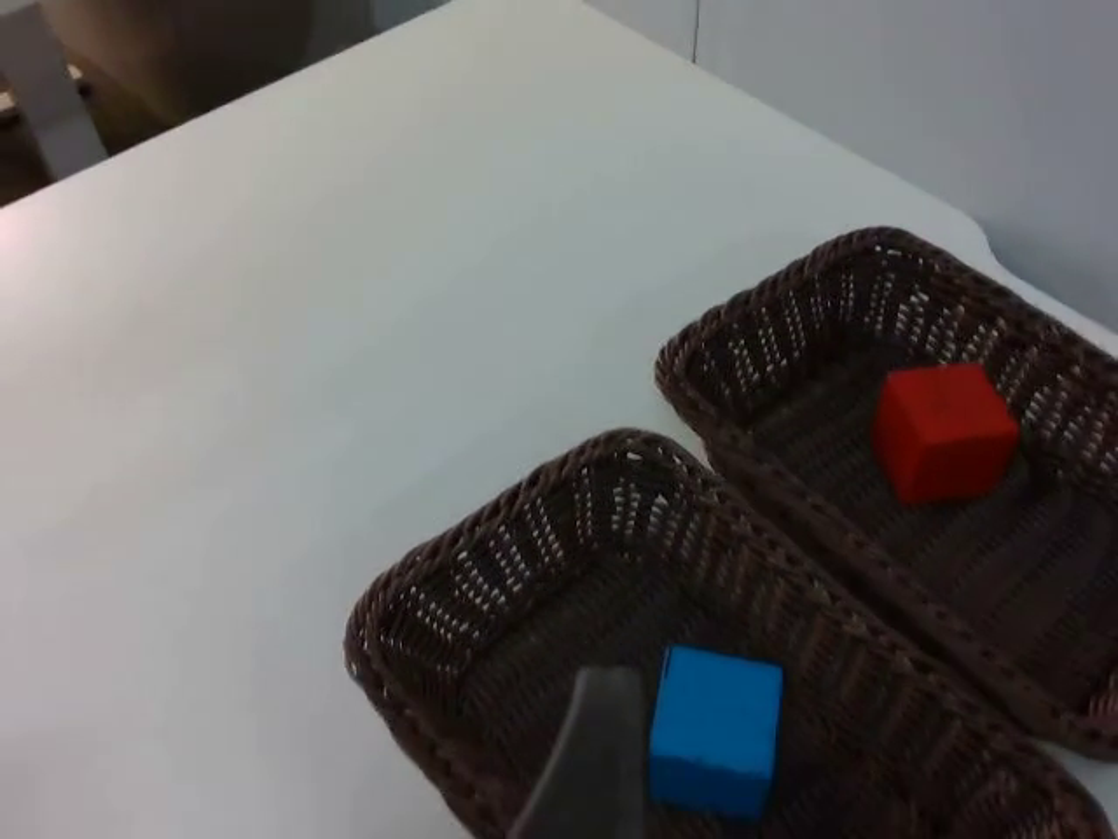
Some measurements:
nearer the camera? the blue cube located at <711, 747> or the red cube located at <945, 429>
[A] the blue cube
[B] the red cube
[A]
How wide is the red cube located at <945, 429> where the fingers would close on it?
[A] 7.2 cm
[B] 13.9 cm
[A]
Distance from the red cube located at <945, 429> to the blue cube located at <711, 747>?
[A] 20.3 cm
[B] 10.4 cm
[A]
